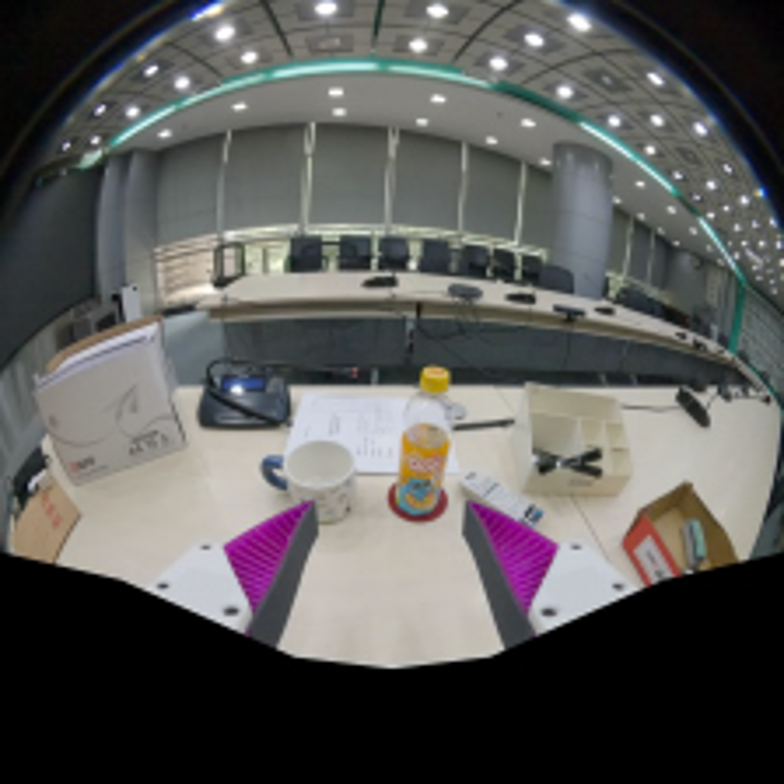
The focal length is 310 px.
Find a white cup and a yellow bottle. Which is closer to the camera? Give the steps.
White cup: at (323, 470), depth ≈ 43.5 cm
Yellow bottle: at (425, 432), depth ≈ 33.2 cm
Comparison: 33.2 < 43.5
Answer: yellow bottle
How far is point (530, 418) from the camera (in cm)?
48.4
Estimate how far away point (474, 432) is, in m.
0.587
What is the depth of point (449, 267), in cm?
468.6
